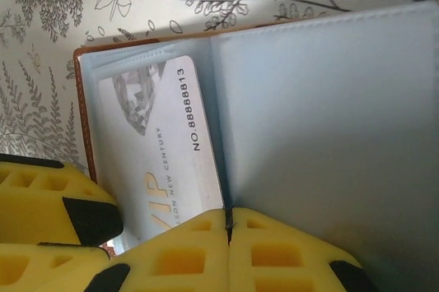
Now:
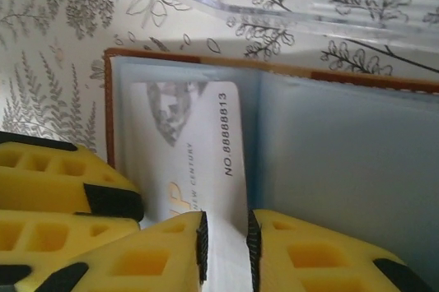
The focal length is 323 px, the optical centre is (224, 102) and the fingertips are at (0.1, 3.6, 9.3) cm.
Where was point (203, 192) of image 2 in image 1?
[176, 175]
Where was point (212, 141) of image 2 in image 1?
[178, 120]
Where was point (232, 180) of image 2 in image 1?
[201, 155]
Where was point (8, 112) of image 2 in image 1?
out of view
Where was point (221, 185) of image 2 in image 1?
[191, 163]
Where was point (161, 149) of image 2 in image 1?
[133, 140]
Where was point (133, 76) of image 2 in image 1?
[101, 72]
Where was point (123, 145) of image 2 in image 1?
[99, 143]
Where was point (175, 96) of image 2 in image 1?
[139, 83]
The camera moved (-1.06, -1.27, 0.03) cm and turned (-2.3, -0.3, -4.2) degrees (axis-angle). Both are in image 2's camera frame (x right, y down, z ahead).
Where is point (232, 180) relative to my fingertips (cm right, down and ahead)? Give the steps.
Same point in image 1: (201, 155)
Lens distortion: small
Corrected for the turn = (201, 155) rotated by (2.3, 0.3, 4.2) degrees = (199, 140)
Shift in y = 140 − 180 = -40 px
Pixels from centre = 140 − 102 = 38 px
Depth = (focal length × move down − pixels from centre × move ahead) / shift = (323 × (-1.27) − 38 × 0.03) / (-40) = (-410.21 − 1.14) / (-40) = -411.35 / (-40) = 10.3 cm
Right of the camera = (x − centre x) × depth / focal length = (232 − 224) × 10.3 / 323 = 0.3 cm
Down from the camera = (y − centre y) × depth / focal length = (180 − 102) × 10.3 / 323 = 2.5 cm
Offset = (right, down, depth) − fingertips = (0.3, 2.5, 10.3) − (0.1, 3.6, 9.3) = (0.2, -1.1, 1.0) cm
Is that point where the fingertips would close? maybe
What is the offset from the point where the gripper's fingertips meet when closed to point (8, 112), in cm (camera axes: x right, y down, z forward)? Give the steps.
Same point in image 1: out of view, so can't triangulate
Depth by eye ≈ 25.6 cm
Right of the camera ≈ -17.4 cm
Down from the camera ≈ 0.8 cm
Offset = (right, down, depth) − fingertips = (-17.4, 0.8, 25.6) − (0.1, 3.6, 9.3) = (-17.5, -2.8, 16.3) cm
Is that point where the fingertips would close? no
